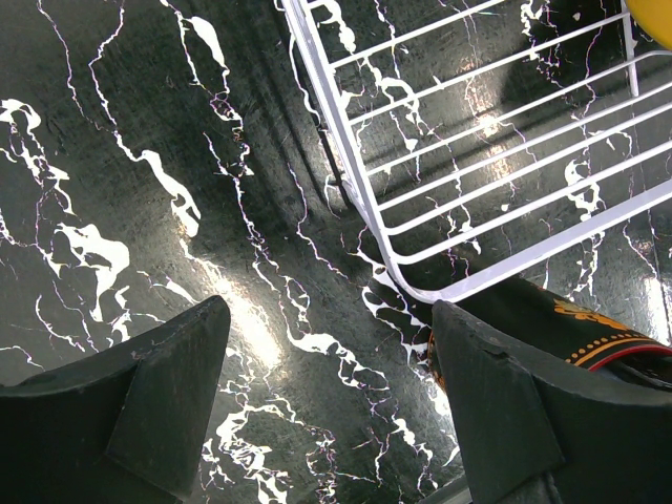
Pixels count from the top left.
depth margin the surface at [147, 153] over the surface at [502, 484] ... 0.13 m
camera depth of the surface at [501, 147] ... 0.27 m
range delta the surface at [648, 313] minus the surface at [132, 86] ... 0.13 m
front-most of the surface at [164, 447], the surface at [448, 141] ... the surface at [164, 447]
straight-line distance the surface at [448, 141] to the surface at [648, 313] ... 0.24 m
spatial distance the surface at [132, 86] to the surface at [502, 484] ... 0.23 m
